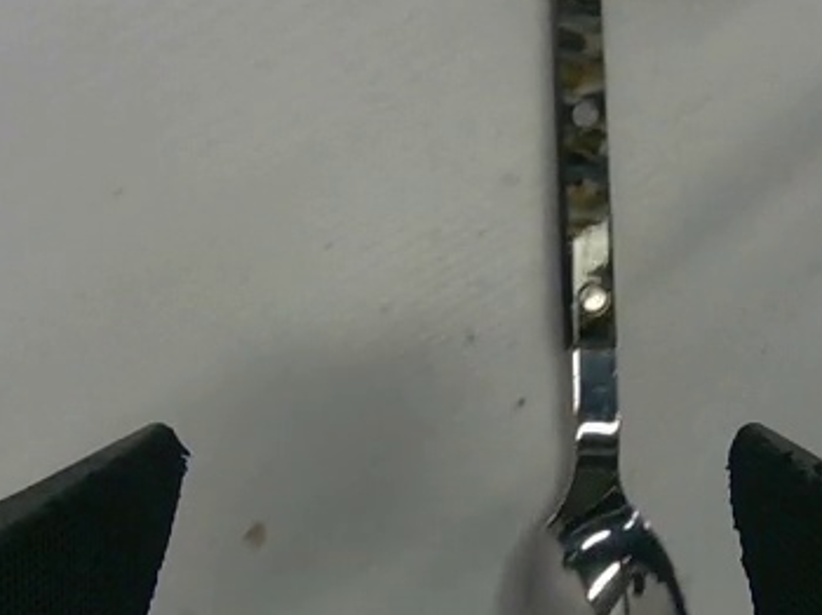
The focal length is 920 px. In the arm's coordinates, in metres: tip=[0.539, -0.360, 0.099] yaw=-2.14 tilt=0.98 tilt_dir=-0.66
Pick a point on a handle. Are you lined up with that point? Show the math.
Handle: pixel (581, 120)
Going straight down, the gripper lands at: (414, 474)
Offset right in the image ≈ 0.039 m
Offset up in the image ≈ 0.086 m
Image right, in the arm's axes = (cos(yaw), sin(yaw)) = (cos(-2.14), sin(-2.14)) = (-0.539, -0.842)
Image up, in the arm's axes = (-sin(yaw), cos(yaw)) = (0.842, -0.539)
Move = offset right · image right + offset up · image up = 0.039 · (-0.539, -0.842) + 0.086 · (0.842, -0.539) = (0.051, -0.079) m
New position = tip + move = (0.539, -0.360) + (0.051, -0.079) = (0.590, -0.439) m
Length of the move = √(0.051² + (-0.079)²) = 0.094 m
Lined up (within 0.02 m)? 0.094 ≥ 0.02, so no
